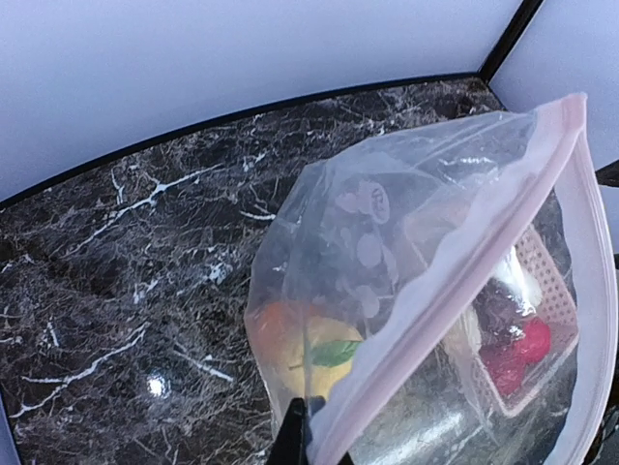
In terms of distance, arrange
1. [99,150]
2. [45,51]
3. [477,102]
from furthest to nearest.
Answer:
[477,102] → [99,150] → [45,51]

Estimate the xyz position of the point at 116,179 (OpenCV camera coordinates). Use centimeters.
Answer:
(-29.5, -8.7, 47.0)

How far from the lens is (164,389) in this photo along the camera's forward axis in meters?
0.366

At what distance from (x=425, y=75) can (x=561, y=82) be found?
0.329 metres

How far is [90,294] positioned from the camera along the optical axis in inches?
15.69

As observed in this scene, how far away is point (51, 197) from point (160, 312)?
0.288 meters

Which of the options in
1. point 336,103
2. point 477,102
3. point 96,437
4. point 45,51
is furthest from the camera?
point 477,102

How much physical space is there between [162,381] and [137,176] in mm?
307

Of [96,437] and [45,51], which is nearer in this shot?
[45,51]

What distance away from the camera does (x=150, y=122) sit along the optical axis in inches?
19.32

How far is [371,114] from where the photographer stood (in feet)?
1.876

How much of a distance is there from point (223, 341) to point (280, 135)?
0.331 metres

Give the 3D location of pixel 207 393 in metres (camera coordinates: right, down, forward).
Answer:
(-0.117, 0.199, 0.372)

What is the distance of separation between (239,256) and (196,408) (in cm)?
21.0

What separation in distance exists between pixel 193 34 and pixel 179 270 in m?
0.328

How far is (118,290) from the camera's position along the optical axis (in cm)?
40.7

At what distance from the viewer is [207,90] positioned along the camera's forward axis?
48.9cm

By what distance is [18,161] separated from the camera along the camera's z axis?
0.404 m

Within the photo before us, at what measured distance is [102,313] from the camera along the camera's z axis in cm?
39.2

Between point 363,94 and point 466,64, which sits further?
point 466,64

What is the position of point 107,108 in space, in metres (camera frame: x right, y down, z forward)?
(-0.296, -0.192, 0.424)

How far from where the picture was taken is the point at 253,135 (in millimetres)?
525
